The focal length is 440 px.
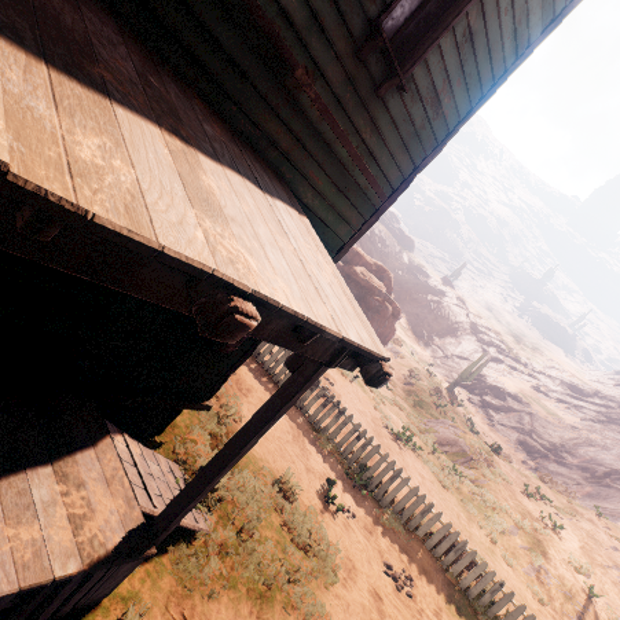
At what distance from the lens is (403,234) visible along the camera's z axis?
6739 cm

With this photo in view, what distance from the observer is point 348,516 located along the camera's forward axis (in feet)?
31.6

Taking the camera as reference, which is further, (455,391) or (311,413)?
(455,391)

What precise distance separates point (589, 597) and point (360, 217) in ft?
52.8

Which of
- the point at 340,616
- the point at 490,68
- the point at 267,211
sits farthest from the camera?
the point at 340,616

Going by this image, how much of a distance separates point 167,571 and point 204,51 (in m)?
5.39

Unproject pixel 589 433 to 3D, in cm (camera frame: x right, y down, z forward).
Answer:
(2633, 1148, 4304)

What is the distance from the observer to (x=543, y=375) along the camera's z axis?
54.5m

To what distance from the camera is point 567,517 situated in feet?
66.7

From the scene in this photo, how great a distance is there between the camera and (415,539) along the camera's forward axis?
1082cm

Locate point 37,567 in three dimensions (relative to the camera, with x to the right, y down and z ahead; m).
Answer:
(-1.95, 1.82, 3.24)

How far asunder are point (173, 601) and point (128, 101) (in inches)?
202

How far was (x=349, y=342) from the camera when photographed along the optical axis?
283 cm

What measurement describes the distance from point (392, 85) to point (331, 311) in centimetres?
308

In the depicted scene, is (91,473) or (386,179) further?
(386,179)

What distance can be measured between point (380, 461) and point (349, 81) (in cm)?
950

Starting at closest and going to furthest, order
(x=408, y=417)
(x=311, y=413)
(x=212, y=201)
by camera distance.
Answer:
1. (x=212, y=201)
2. (x=311, y=413)
3. (x=408, y=417)

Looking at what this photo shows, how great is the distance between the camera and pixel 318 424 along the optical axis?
12.2 m

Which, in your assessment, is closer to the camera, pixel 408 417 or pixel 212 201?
pixel 212 201

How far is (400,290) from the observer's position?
2370 inches

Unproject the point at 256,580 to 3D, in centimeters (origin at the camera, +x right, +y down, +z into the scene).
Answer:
(-72, 356, 609)

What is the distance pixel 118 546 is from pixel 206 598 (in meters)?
2.05

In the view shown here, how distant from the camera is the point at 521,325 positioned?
247ft
